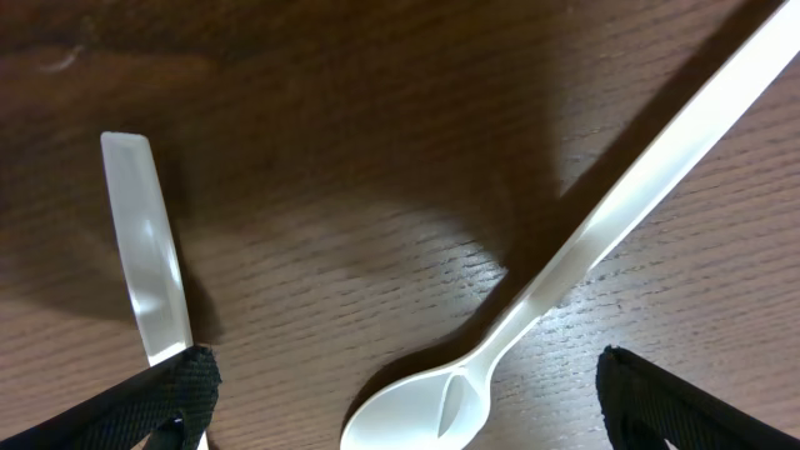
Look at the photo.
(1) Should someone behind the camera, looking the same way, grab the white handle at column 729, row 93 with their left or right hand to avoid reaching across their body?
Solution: right
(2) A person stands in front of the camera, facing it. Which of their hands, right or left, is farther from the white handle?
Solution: right
